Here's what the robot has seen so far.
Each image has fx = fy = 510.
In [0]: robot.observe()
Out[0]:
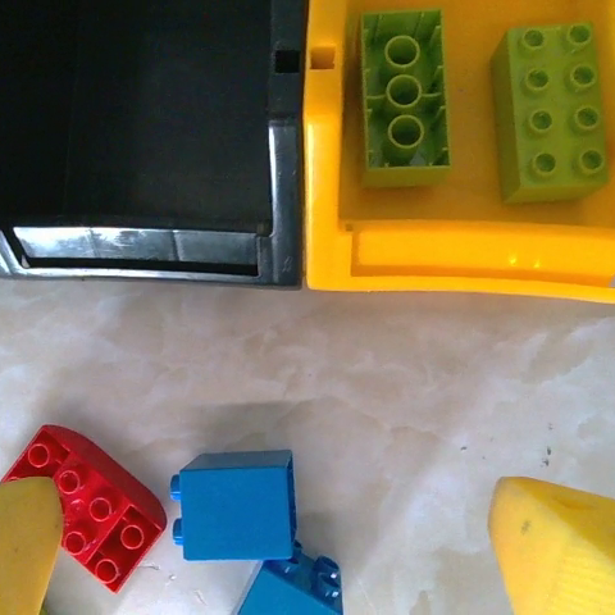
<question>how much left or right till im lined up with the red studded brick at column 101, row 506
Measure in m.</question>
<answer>0.07 m to the left</answer>
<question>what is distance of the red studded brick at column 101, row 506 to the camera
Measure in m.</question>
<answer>0.19 m</answer>
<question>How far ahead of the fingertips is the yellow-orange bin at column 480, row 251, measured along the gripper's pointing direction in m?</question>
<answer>0.09 m</answer>
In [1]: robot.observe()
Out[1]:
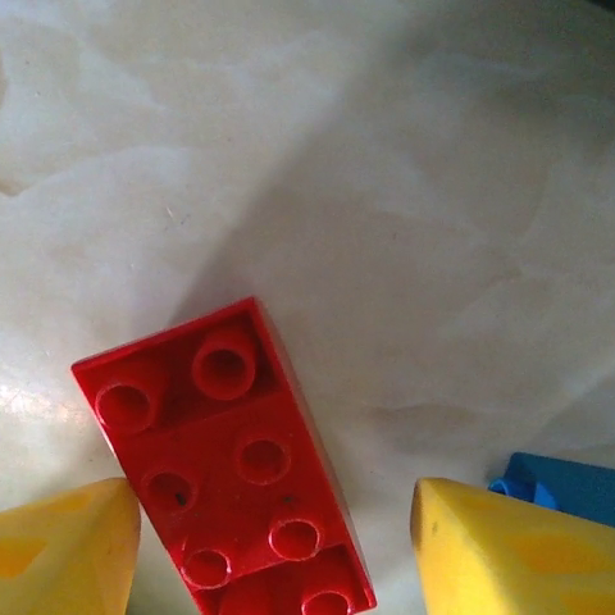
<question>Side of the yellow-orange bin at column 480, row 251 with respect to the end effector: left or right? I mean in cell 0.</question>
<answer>Right</answer>
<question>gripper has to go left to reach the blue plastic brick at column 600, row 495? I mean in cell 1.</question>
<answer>No</answer>
